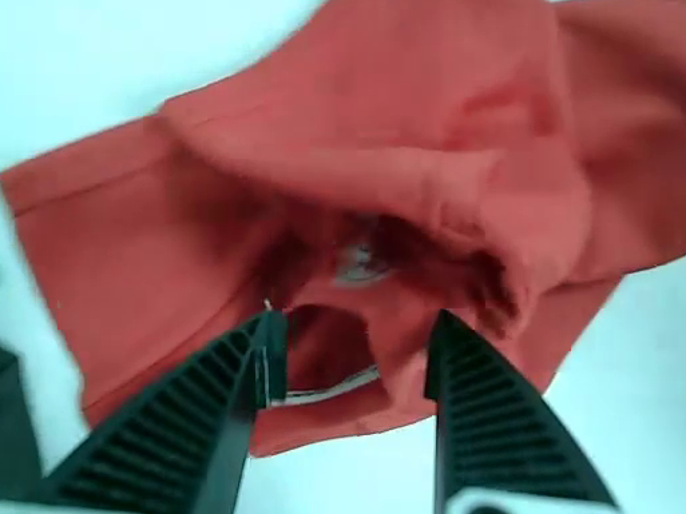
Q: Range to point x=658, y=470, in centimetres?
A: 24.7 centimetres.
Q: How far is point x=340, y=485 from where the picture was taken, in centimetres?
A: 25.5 centimetres.
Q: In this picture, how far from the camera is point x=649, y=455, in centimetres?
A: 24.5 centimetres.
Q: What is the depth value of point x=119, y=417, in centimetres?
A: 9.4 centimetres.
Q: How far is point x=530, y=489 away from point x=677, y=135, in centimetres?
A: 16.6 centimetres.
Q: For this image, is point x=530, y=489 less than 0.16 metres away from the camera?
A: Yes.
